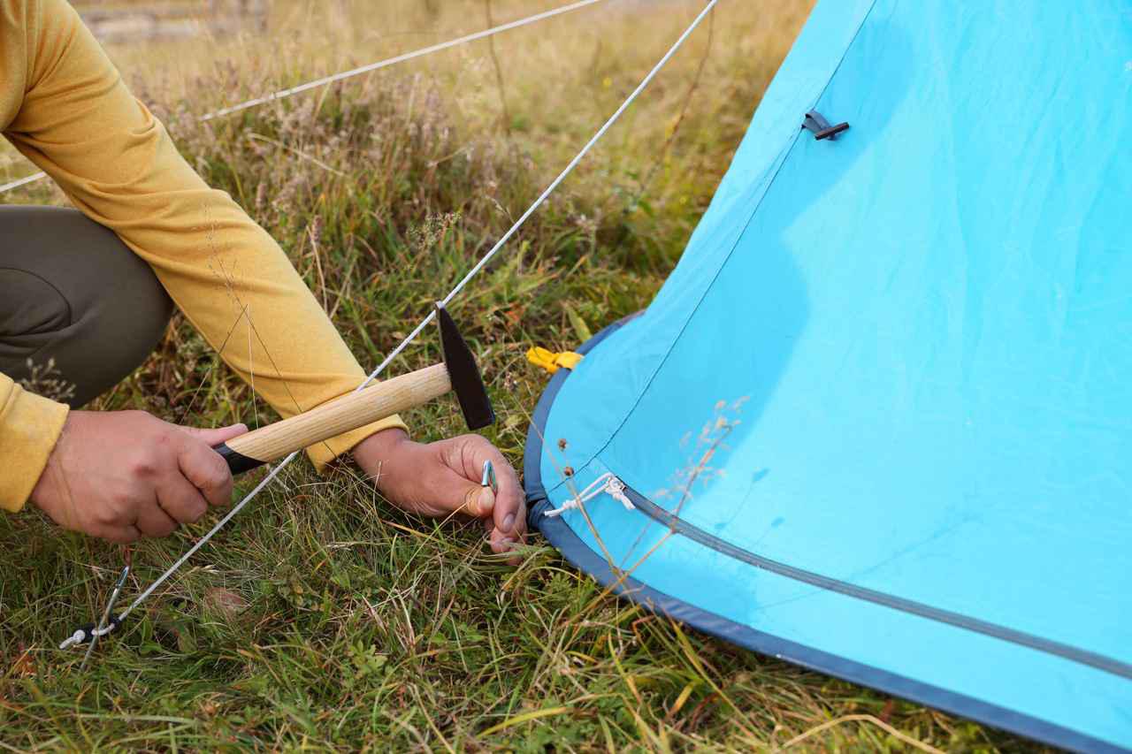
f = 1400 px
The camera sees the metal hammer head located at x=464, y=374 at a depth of 36.2 in.
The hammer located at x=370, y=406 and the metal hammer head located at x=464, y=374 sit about 2.5 in from each other.
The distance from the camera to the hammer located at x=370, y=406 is 35.8 in.
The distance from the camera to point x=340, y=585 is 37.3 in.
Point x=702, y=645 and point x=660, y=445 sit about 6.2 in from each other.
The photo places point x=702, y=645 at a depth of 35.0 in.
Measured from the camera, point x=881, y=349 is 36.4 in away.
